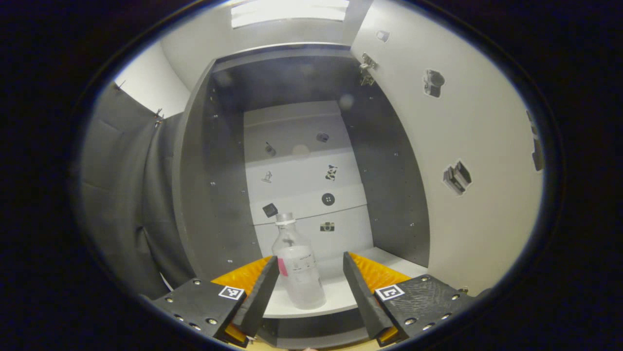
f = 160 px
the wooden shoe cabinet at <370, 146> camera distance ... not visible
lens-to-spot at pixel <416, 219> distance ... 25.0 cm
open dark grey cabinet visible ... true
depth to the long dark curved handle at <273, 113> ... can't see any long dark curved handle
